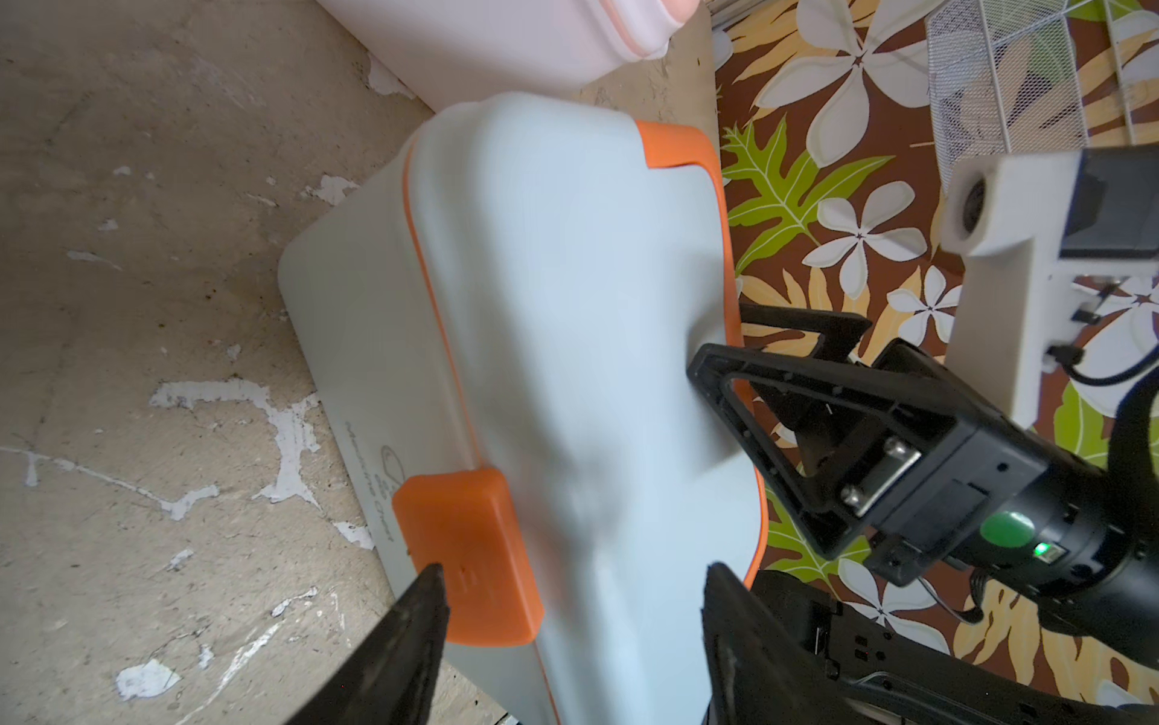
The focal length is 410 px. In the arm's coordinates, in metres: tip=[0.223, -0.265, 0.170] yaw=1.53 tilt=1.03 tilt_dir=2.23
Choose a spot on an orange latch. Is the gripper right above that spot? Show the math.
Orange latch: at (466, 551)
Spot straight below the gripper: (497, 560)
Gap right in the picture ≈ -0.003 m
Gap up in the picture ≈ 0.002 m
Picture right, in the arm's axes = (cos(yaw), sin(yaw)) = (cos(1.53), sin(1.53)) = (0.041, 0.999)
Picture up, in the arm's axes = (-sin(yaw), cos(yaw)) = (-0.999, 0.041)
Move = gap right × picture right + gap up × picture up = -0.003 × (0.041, 0.999) + 0.002 × (-0.999, 0.041) = (-0.002, -0.003) m
New position = tip + move = (0.223, -0.265) + (-0.002, -0.003) = (0.221, -0.268) m
Length of the move = √((-0.002)² + (-0.003)²) = 0.004 m
Lined up (within 0.02 m)? 0.004 < 0.02, so yes
